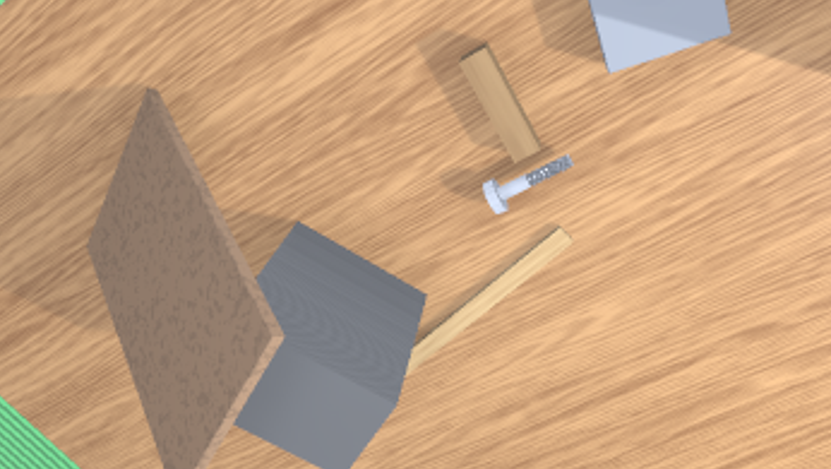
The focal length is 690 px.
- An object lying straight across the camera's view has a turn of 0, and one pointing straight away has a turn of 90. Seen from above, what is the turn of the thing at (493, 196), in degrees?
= 32
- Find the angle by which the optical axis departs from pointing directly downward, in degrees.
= 27
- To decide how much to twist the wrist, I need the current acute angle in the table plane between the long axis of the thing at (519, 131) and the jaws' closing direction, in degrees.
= 60
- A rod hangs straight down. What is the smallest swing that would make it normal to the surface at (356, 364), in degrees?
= 90
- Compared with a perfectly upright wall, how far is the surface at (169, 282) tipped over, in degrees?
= 43
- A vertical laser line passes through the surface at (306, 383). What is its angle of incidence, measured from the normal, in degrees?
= 0
